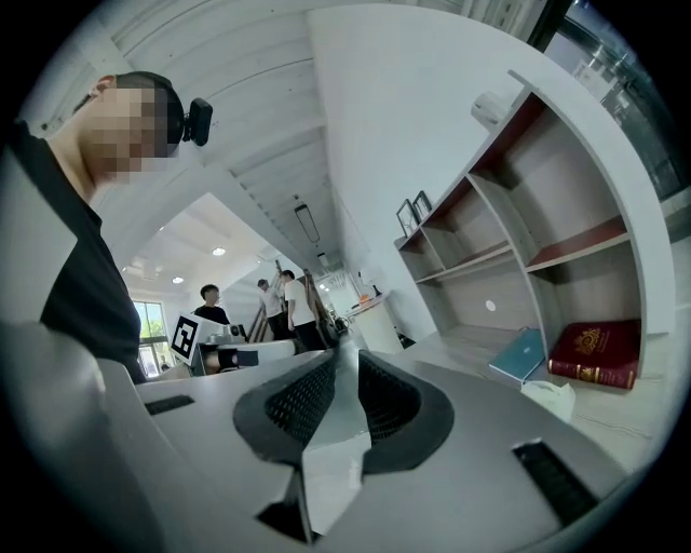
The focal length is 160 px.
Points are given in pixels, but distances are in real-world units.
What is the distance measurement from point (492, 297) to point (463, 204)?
15.09 inches

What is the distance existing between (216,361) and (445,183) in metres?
0.816

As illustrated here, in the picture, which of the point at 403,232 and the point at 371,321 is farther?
the point at 371,321

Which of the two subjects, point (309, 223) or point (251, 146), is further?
point (309, 223)

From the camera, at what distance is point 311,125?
1200 millimetres

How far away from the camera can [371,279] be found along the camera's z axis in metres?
1.868

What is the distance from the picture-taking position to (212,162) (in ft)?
3.593

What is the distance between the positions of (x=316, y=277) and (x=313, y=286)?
1.249 ft

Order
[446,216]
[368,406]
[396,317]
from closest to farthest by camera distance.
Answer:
[368,406] < [446,216] < [396,317]

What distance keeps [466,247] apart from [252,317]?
3.888 m

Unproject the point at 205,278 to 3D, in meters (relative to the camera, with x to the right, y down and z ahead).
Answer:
(-3.934, 0.101, 3.779)

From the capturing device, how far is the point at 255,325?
3246 millimetres

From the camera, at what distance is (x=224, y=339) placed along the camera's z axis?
0.659 ft

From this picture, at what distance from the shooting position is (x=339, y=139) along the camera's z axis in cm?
120.7

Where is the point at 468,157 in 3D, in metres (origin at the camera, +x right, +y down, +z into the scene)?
(0.387, -0.372, 0.379)

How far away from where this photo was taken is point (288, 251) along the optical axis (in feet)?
11.606

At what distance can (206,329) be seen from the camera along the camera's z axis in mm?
196
